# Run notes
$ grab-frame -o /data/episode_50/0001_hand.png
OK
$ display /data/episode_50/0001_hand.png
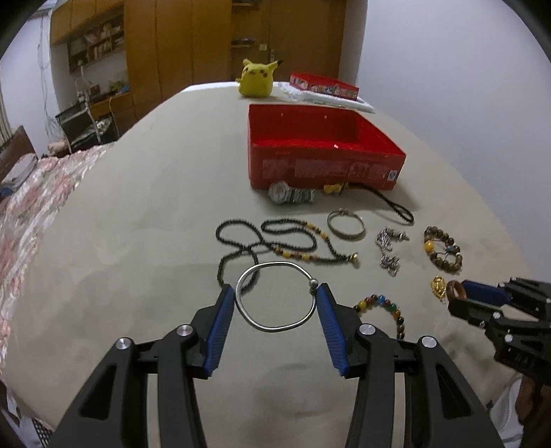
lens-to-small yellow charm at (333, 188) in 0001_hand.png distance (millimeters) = 301
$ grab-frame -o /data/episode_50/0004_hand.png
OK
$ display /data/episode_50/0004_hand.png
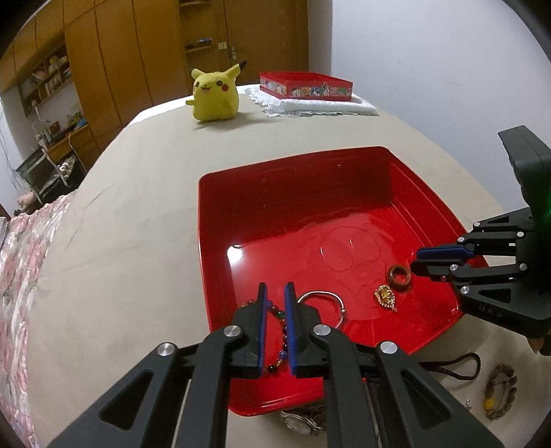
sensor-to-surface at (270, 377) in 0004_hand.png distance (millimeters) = 149
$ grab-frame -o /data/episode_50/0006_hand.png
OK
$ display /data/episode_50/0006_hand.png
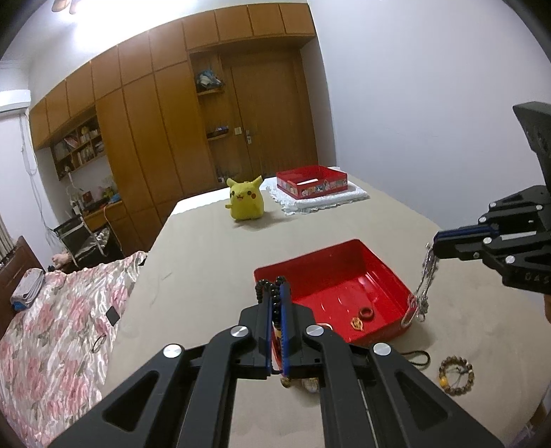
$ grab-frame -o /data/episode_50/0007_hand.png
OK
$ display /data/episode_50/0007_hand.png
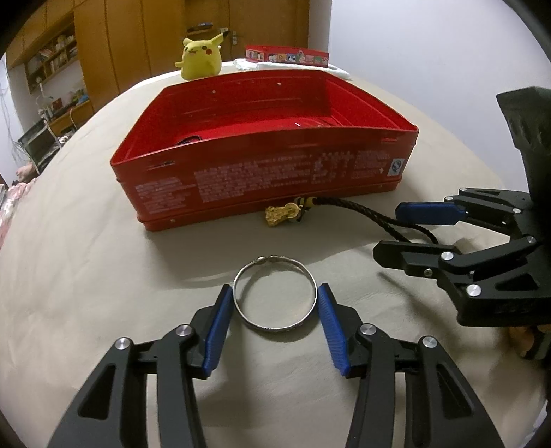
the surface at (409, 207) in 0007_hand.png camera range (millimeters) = 149
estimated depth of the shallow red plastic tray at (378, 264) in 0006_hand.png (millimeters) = 408
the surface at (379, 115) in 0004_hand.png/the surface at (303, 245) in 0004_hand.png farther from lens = surface at (379, 115) in 0004_hand.png
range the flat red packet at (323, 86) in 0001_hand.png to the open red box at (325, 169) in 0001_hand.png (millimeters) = 645
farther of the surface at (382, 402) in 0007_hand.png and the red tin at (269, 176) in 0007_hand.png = red tin at (269, 176) in 0007_hand.png
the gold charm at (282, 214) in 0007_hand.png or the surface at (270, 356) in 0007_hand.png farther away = gold charm at (282, 214) in 0007_hand.png
